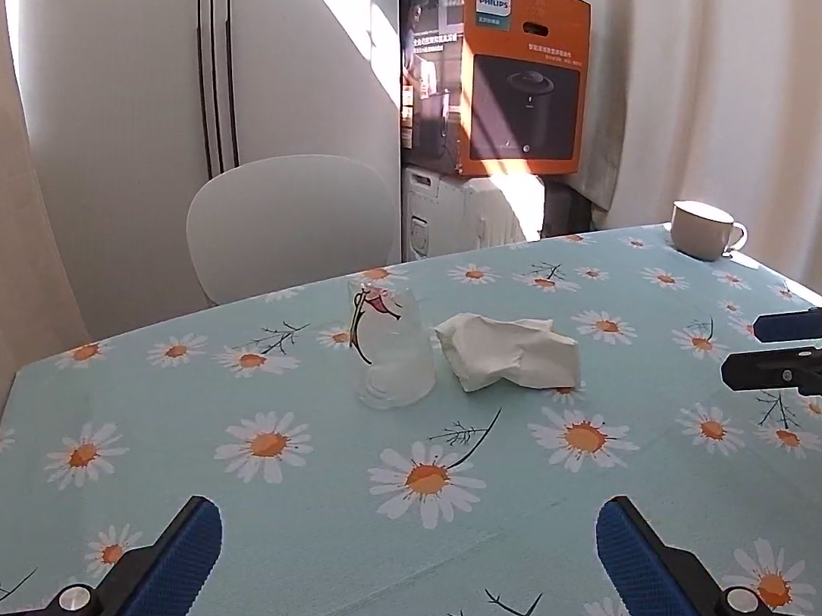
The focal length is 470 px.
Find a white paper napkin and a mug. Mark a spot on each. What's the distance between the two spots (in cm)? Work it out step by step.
White paper napkin: at (485, 351), depth ~ 30.1 cm
Mug: at (701, 231), depth ~ 55.1 cm
Gap across the image ~ 41.4 cm
Depth gap = 55.1 - 30.1 = 25.0 cm
Straight-line distance = sqrt(gap across the image**2 + depth gap**2) = sqrt(41.4**2 + 25.0**2) = 48.4 cm
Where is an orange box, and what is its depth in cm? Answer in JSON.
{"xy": [494, 46], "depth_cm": 88.9}
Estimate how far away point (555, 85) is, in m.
1.023
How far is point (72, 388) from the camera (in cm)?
31.9
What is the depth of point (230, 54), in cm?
84.6
